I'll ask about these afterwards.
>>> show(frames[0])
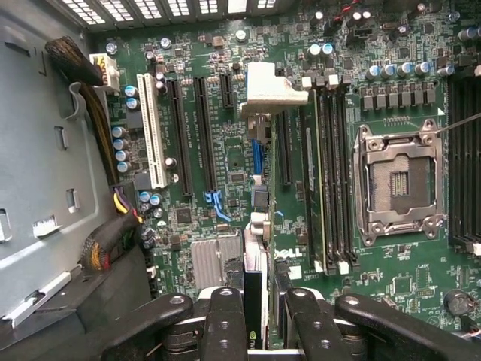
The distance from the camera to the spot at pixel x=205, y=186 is 24.3 cm.
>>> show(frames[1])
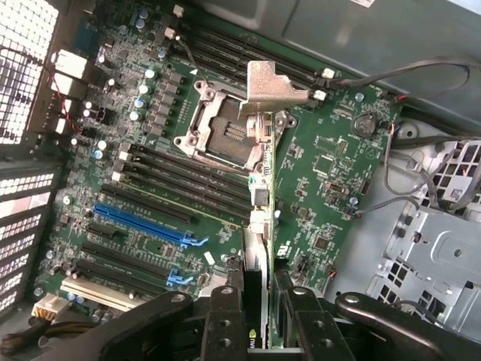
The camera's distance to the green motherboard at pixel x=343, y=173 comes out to 29.2 cm.
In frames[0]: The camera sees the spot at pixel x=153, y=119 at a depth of 22.1 cm.
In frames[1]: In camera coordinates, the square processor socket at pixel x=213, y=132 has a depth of 28.1 cm.
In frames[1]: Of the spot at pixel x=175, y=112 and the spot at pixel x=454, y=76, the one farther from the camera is the spot at pixel x=175, y=112.
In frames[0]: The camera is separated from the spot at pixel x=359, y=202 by 24.8 cm.
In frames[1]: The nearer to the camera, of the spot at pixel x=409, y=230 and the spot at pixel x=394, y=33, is the spot at pixel x=394, y=33.
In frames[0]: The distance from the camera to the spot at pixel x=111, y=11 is 19.7 cm.
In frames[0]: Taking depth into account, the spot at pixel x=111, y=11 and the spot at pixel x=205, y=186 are 13.9 cm apart.
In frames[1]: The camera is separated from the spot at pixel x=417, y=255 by 22.0 cm.
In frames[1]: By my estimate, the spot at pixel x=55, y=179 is 27.9 cm from the camera.
